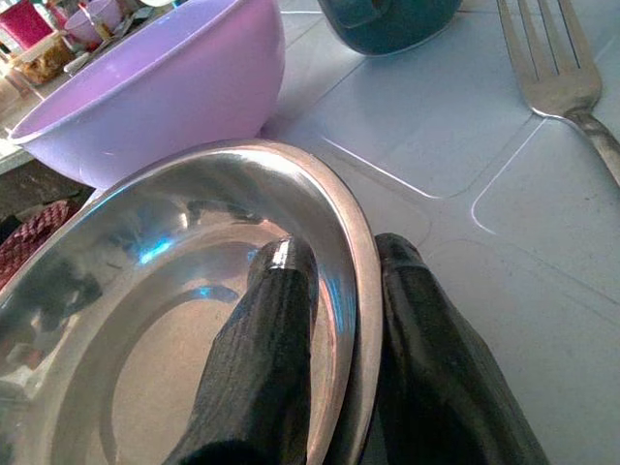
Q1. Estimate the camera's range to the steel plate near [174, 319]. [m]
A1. Approximately 0.158 m.

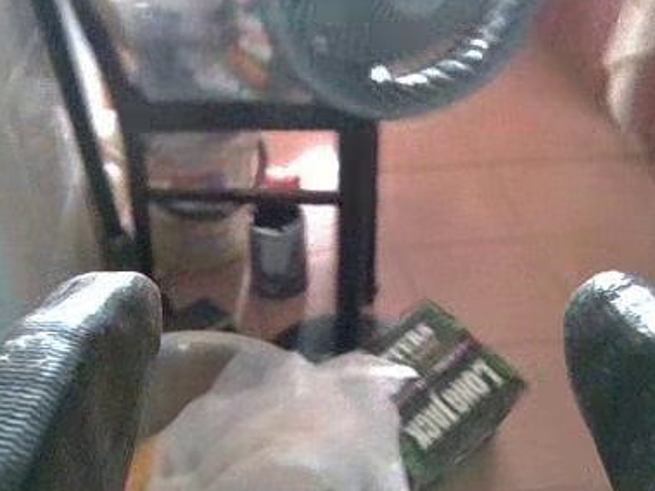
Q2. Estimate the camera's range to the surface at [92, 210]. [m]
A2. Approximately 1.026 m.

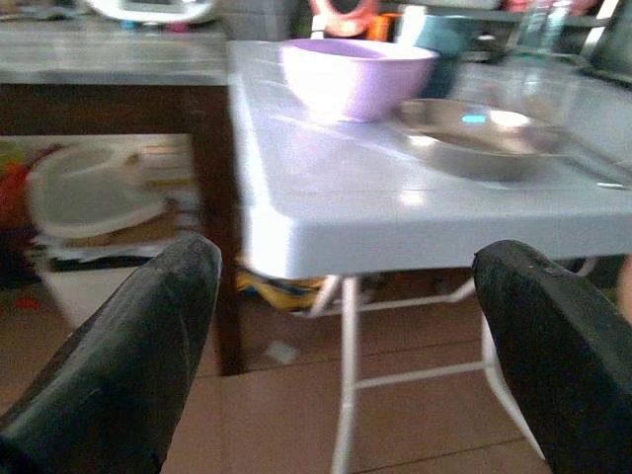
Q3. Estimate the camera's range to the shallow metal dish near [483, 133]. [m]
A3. Approximately 0.364 m.

